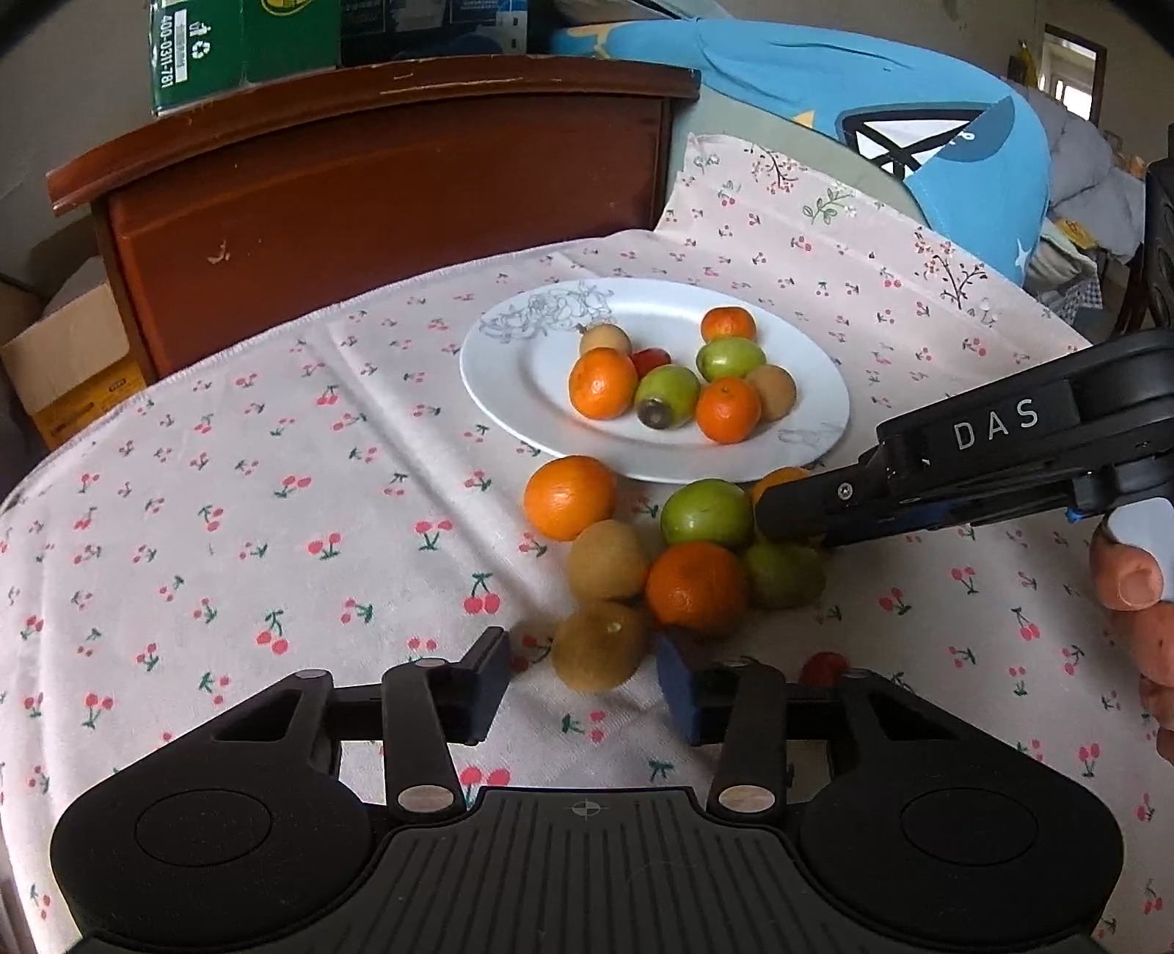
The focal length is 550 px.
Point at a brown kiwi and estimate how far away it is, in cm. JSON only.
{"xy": [599, 646], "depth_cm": 14.7}
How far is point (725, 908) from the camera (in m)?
0.042
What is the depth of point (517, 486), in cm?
22.0
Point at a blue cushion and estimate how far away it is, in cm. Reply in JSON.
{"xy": [881, 96], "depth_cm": 26.1}
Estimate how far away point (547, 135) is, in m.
0.338
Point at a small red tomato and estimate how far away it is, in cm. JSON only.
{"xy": [822, 668], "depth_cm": 15.4}
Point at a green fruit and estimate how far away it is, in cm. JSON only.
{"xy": [706, 512], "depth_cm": 18.2}
